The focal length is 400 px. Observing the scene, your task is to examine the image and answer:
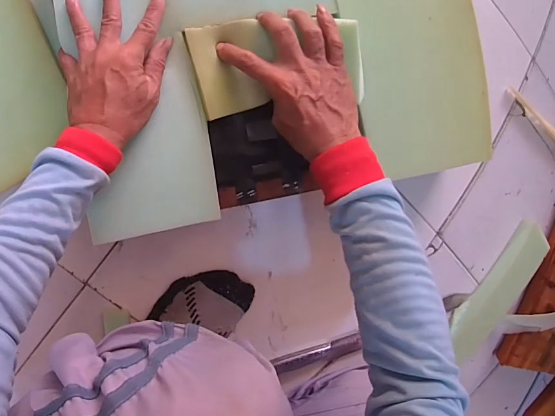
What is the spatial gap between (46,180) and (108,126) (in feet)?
0.26

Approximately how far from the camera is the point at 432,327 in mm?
330

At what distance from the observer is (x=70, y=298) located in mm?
523

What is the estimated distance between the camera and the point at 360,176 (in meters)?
0.38

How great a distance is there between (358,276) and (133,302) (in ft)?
1.13

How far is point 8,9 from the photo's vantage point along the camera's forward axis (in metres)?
0.39

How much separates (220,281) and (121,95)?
301mm

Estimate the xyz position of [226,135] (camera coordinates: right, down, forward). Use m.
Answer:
(-0.060, -0.087, 0.468)

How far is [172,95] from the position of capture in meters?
0.40

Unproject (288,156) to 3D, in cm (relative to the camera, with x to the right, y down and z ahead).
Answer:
(1.4, -6.1, 48.1)

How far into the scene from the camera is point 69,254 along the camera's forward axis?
518 millimetres

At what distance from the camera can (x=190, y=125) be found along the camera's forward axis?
1.343ft

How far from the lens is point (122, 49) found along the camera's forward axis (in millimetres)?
347

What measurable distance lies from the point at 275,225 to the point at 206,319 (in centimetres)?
16.3

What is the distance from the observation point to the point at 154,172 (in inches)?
16.04

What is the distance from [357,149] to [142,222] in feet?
0.79

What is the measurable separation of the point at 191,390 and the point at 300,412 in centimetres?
39.1

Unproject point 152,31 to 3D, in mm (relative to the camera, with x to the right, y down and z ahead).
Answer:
(-121, -184, 367)
